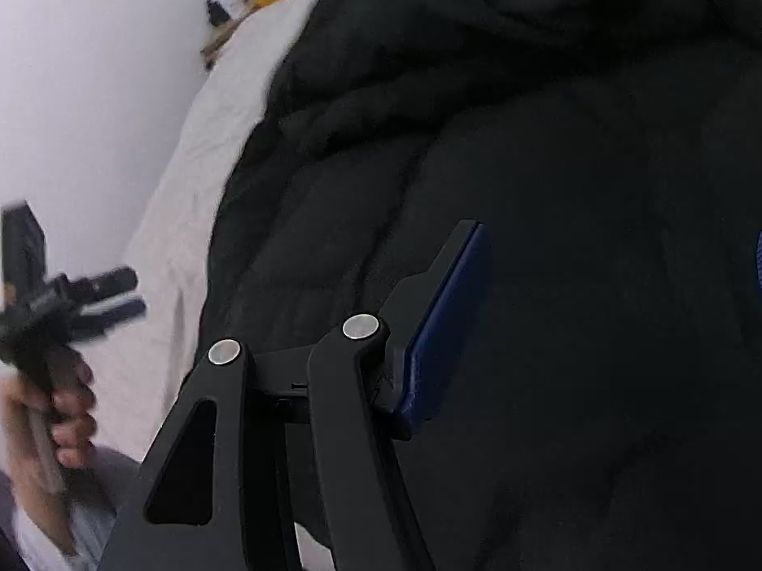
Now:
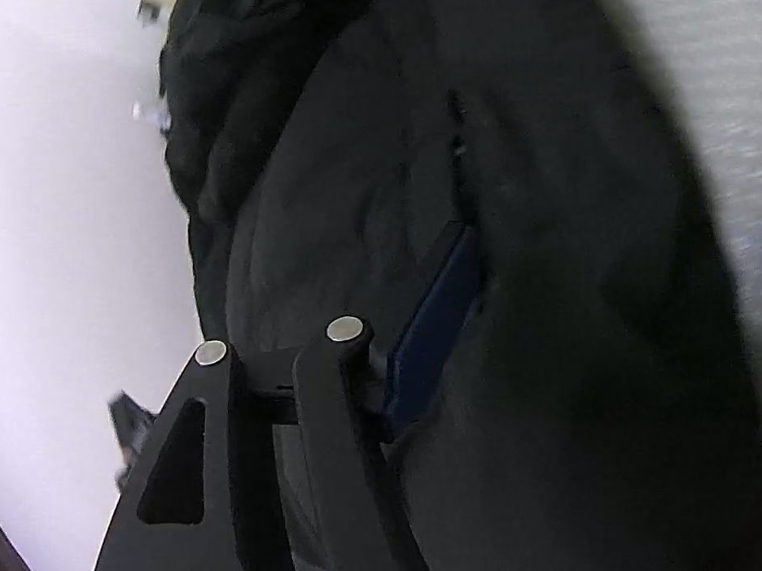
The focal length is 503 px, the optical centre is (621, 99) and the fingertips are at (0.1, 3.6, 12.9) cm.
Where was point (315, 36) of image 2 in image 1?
[542, 64]
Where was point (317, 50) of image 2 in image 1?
[540, 78]
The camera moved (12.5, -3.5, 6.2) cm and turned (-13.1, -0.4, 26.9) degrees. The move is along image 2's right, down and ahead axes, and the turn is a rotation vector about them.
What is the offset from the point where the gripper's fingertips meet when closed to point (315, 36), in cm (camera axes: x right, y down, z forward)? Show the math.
Match in image 1: (542, 64)
Lens distortion: too large to triangulate
Estimated depth ~ 25.9 cm
Right of the camera ~ -18.3 cm
Down from the camera ~ -3.8 cm
Offset = (right, down, depth) - fingertips = (-18.3, -3.8, 25.9) - (0.1, 3.6, 12.9) = (-18.4, -7.4, 13.0) cm
Between the fingers? no
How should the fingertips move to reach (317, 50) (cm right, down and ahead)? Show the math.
Match in image 1: (540, 78)
Lens distortion: too large to triangulate
Estimated depth ~ 26.3 cm
Right of the camera ~ -18.4 cm
Down from the camera ~ -2.9 cm
Offset = (right, down, depth) - fingertips = (-18.4, -2.9, 26.3) - (0.1, 3.6, 12.9) = (-18.5, -6.5, 13.4) cm
Between the fingers? no
